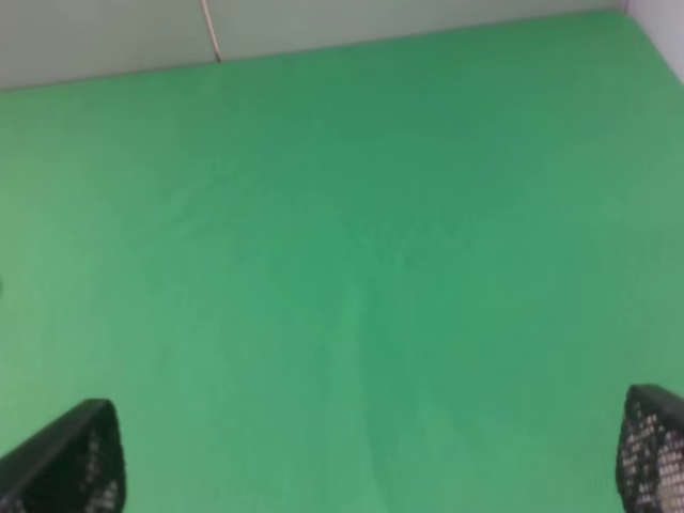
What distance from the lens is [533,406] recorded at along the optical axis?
0.388m

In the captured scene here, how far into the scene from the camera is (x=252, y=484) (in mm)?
366

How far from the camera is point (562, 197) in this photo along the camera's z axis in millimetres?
498

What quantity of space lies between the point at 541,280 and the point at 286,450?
0.206m

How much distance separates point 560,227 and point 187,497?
0.312 metres

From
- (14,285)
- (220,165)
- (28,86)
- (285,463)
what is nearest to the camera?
(285,463)

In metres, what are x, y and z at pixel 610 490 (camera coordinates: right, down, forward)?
(0.143, 0.125, 0.354)

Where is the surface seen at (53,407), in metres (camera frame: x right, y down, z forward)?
(-0.178, 0.092, 0.404)

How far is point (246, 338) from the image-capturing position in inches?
16.95

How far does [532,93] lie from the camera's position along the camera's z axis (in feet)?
1.916

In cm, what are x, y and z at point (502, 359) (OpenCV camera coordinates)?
(10.0, 6.4, 41.0)

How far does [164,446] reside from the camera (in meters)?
0.384

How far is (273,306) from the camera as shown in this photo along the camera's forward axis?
0.446 meters

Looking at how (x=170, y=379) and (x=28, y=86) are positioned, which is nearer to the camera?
(x=170, y=379)

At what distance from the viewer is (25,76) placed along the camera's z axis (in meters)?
0.626

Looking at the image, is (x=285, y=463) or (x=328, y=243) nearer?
(x=285, y=463)

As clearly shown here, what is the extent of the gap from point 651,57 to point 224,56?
15.81 inches

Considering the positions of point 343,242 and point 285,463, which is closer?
point 285,463

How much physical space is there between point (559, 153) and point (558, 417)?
23.6 cm

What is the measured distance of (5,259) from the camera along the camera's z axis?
0.487m

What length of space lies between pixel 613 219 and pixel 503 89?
0.573 feet

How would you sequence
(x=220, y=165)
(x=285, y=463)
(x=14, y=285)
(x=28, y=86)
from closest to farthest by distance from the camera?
(x=285, y=463)
(x=14, y=285)
(x=220, y=165)
(x=28, y=86)

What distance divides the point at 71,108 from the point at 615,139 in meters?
0.480
